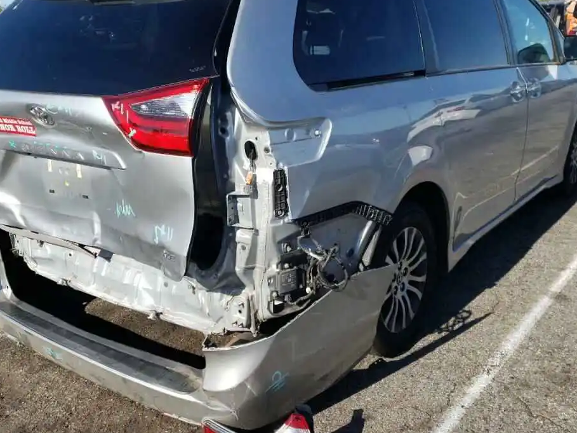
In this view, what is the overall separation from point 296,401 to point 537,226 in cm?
353

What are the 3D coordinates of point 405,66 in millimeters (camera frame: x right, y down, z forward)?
(580, -745, 2974)

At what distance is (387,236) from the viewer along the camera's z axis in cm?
277

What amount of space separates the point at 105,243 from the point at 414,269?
162cm

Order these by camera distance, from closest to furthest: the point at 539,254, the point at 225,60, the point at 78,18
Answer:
the point at 225,60 → the point at 78,18 → the point at 539,254

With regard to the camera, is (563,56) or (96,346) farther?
(563,56)

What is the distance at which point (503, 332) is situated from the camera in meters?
3.48

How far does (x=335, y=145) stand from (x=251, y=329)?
0.79m

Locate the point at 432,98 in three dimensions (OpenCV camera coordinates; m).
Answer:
(0.74, -0.60, 3.07)

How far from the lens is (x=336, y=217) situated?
244cm

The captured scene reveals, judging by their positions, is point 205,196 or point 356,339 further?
point 356,339

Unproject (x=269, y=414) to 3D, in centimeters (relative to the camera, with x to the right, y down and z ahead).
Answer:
(-7, 76, 232)

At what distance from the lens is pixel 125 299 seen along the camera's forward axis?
8.58ft

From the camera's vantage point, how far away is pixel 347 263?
2.52 meters

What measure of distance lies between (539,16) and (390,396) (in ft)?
11.5

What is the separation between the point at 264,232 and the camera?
2.17 meters

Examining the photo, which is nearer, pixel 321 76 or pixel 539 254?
pixel 321 76

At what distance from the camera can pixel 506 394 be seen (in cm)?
293

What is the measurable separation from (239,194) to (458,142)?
163 centimetres

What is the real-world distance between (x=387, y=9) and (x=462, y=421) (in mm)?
1990

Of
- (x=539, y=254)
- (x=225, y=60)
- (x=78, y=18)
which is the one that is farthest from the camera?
(x=539, y=254)

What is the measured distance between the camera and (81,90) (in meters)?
2.27

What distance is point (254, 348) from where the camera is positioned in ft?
7.22
